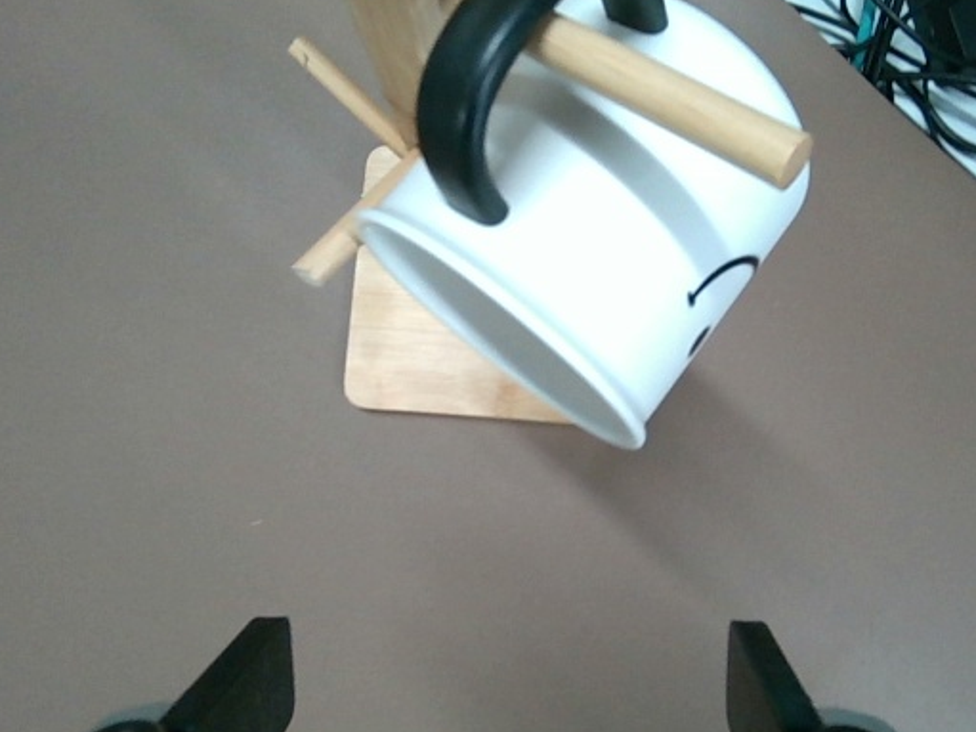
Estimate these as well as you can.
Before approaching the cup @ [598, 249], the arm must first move 2.0 cm to the right and 9.1 cm up.
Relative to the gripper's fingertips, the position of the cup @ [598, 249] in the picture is higher.
